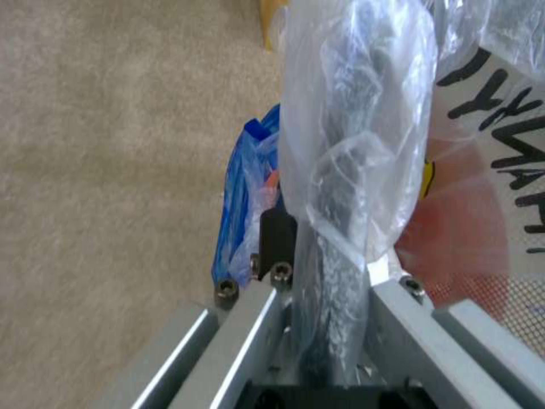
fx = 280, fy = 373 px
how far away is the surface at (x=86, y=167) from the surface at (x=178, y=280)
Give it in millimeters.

The distance is about 206 millimeters.

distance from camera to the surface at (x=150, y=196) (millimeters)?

It's roughly 472 millimeters from the lens.

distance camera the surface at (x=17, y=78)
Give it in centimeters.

The camera is 46.7 centimeters from the surface at (x=17, y=78).

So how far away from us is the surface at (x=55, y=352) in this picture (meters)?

0.360 meters, roughly.

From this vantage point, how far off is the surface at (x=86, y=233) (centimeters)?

41.7 centimeters.

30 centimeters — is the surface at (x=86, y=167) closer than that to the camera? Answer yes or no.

no

